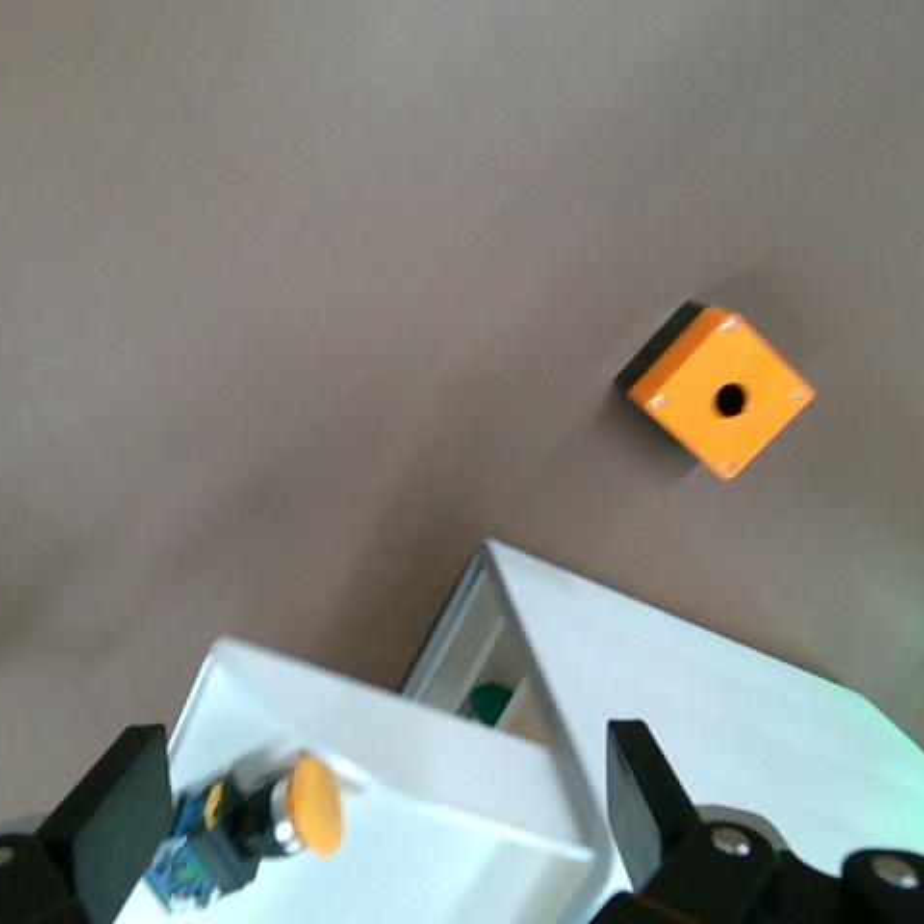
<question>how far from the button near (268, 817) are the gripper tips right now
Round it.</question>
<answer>Distance is 16 cm.</answer>
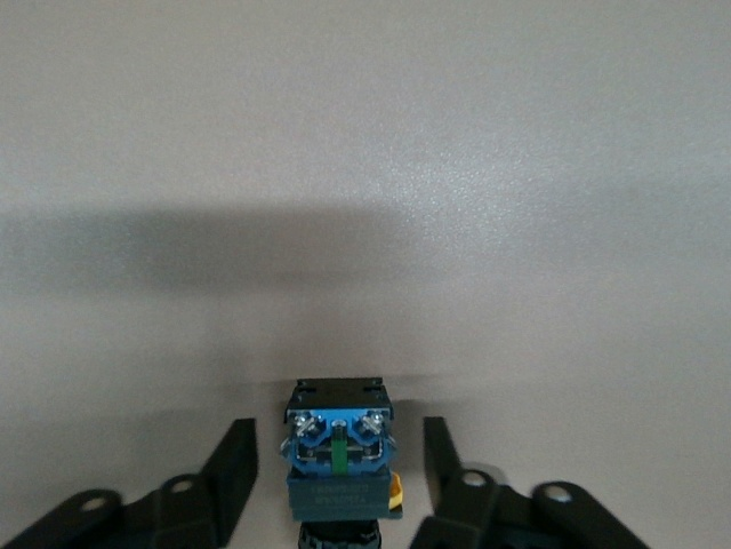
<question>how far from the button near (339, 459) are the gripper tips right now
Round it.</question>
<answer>Distance is 3 cm.</answer>
